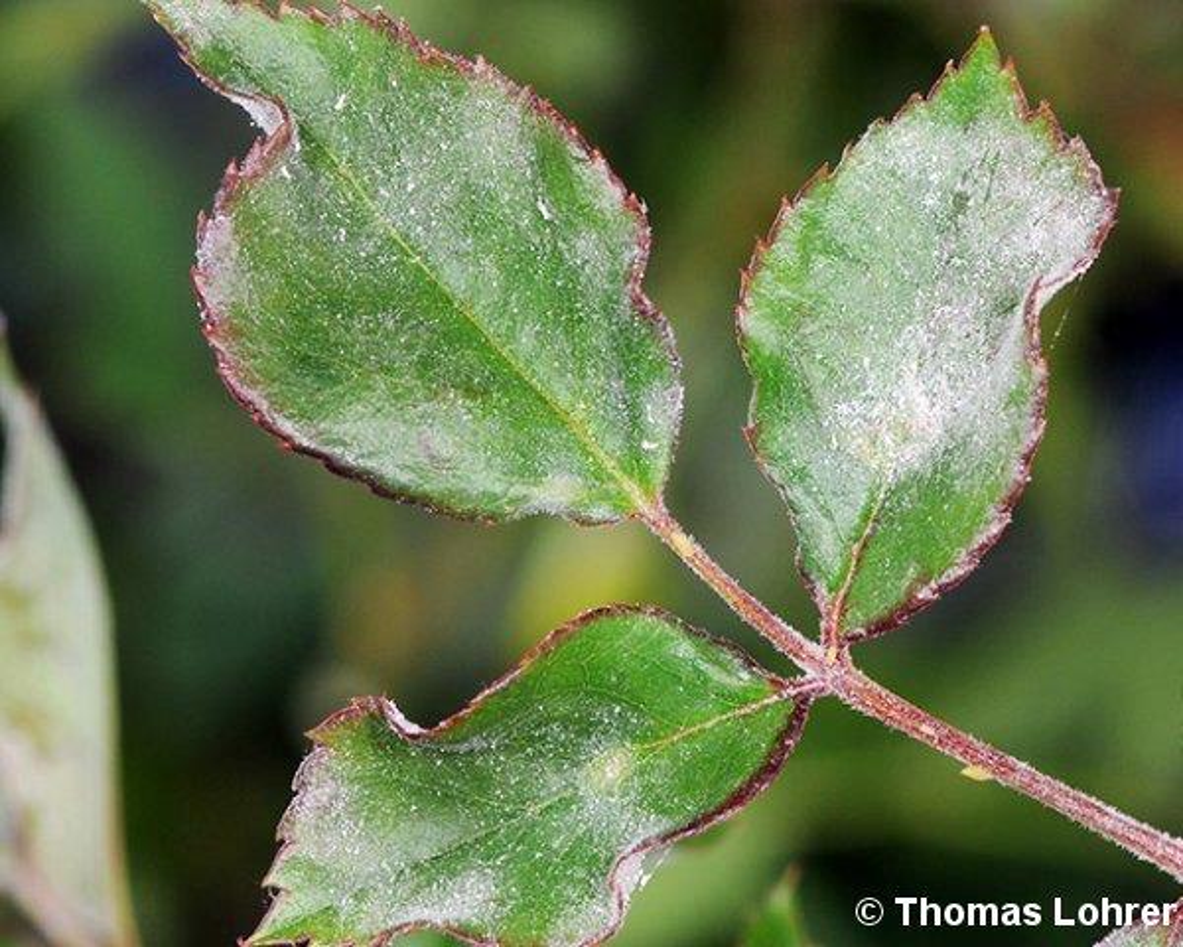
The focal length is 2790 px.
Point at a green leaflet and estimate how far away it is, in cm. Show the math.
Location: (917, 340)
Endpoints: (835, 630), (988, 38)
Size in pixels = √((988 - 835)² + (630 - 38)²) = 611 px
Real size ≈ 3.8 cm
Distance from the camera = focal length × real size / size in pixels = 2790 × 3.8 / 611 = 17.4 cm
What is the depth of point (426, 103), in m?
0.171
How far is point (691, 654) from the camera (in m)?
0.172
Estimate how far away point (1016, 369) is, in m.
0.172
